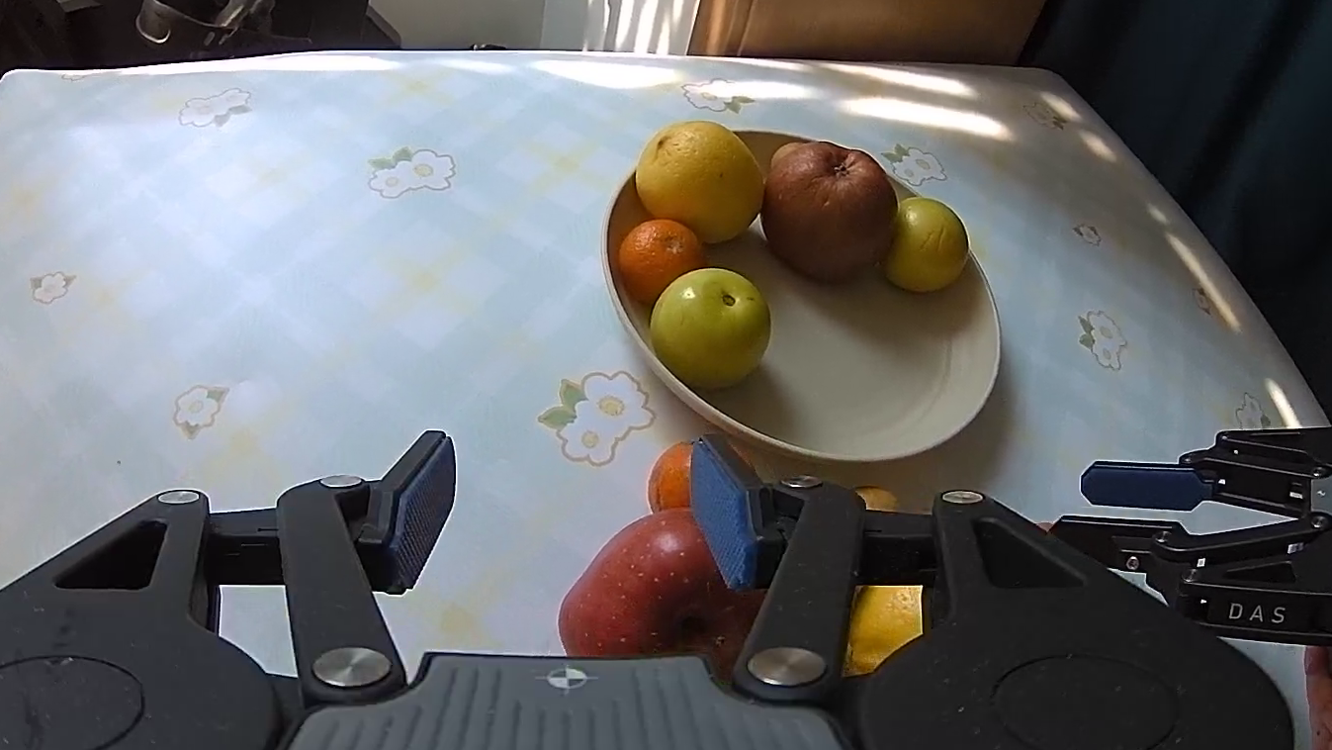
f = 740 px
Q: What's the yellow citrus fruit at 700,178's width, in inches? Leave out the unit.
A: 2.3
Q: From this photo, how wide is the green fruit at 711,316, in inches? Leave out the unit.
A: 1.9
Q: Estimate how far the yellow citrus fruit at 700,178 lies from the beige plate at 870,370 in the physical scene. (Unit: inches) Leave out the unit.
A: 4.6
